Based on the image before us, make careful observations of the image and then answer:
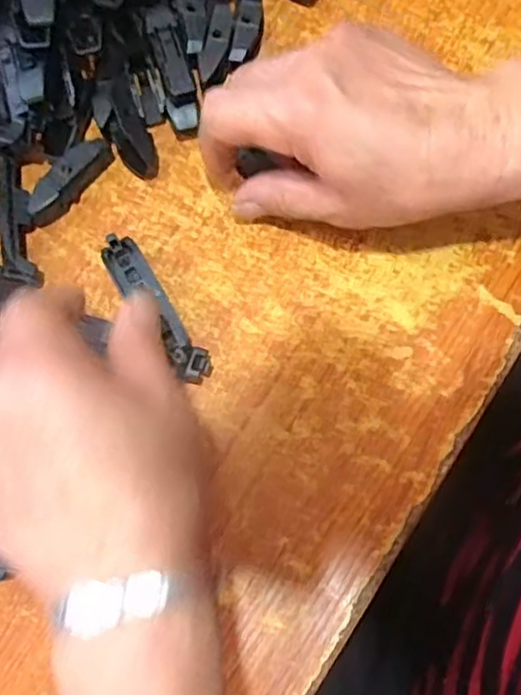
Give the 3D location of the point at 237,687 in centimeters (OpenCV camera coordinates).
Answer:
(-1.0, 14.7, 28.3)

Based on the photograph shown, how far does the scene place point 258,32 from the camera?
362 millimetres

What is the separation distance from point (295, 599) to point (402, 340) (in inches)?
5.15

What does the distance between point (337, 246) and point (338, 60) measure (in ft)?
0.301

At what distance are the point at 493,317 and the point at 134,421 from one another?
0.628 feet

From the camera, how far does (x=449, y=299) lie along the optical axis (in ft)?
1.083

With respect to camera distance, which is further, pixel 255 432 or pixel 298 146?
pixel 255 432

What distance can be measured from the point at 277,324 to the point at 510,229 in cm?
12.6

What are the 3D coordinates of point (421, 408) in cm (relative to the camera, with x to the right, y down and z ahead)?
(7.6, 2.9, 31.6)

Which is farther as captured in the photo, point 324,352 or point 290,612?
point 324,352

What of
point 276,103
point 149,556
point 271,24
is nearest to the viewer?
point 149,556

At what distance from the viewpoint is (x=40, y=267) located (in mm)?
342

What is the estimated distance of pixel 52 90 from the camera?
0.338 m

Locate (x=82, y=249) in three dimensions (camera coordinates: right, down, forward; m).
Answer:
(-0.091, -0.049, 0.344)

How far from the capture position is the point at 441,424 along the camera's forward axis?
12.33 inches

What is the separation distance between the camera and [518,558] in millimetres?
332

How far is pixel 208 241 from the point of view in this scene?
0.344 m

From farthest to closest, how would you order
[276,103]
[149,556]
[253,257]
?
1. [253,257]
2. [276,103]
3. [149,556]

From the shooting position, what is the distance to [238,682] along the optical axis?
0.284m

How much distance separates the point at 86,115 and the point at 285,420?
0.188 meters

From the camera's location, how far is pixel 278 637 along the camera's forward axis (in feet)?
0.947

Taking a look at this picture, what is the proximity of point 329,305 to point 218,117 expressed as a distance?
0.333ft

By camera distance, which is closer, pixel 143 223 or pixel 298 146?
pixel 298 146
